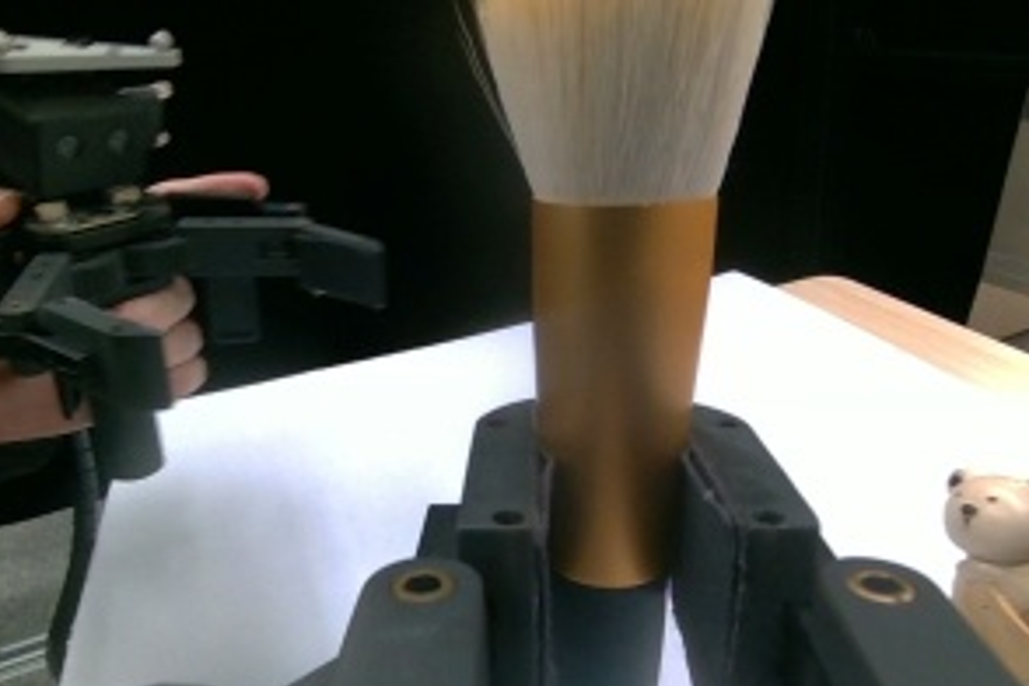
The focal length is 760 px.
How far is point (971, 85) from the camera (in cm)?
113.7
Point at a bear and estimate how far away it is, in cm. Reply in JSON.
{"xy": [999, 505], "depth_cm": 20.2}
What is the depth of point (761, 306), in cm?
58.4
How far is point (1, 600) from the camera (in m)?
1.367
